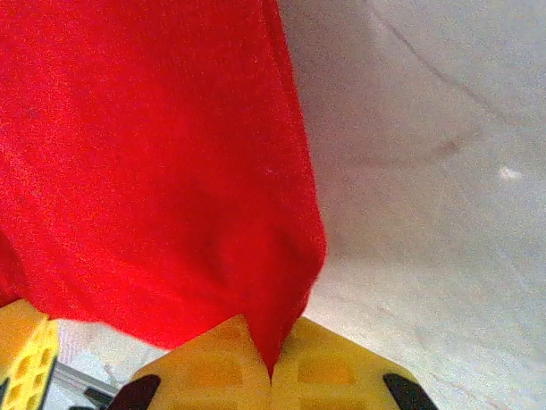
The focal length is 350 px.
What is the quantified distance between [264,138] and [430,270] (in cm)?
5.4

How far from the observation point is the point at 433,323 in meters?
0.101

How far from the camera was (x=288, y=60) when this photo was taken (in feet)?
0.238

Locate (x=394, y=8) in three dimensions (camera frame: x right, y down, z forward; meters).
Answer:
(0.021, -0.034, 0.060)

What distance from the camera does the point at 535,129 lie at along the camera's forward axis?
62 mm

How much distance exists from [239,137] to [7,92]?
0.086 metres

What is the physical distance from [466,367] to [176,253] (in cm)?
9.8

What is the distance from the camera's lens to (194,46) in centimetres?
7.7

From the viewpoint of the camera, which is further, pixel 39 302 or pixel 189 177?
pixel 39 302

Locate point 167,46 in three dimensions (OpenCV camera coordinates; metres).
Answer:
(-0.024, -0.037, 0.080)

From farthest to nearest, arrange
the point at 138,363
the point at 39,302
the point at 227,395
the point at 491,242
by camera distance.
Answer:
the point at 138,363 > the point at 39,302 > the point at 491,242 > the point at 227,395

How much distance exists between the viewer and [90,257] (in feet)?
0.470

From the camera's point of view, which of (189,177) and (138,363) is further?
(138,363)

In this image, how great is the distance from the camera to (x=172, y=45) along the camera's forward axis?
7.9 centimetres

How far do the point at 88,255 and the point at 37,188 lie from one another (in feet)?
0.107

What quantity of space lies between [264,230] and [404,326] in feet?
0.174

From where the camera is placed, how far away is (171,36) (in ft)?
0.256

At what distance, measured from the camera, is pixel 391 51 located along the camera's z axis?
6.4cm

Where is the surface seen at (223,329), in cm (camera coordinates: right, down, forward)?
(-1.1, 2.9, 8.1)

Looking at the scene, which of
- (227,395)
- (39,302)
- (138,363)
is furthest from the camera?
(138,363)

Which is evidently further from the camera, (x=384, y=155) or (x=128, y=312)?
(x=128, y=312)

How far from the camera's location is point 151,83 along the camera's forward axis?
88 millimetres

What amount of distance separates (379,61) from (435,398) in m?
0.116
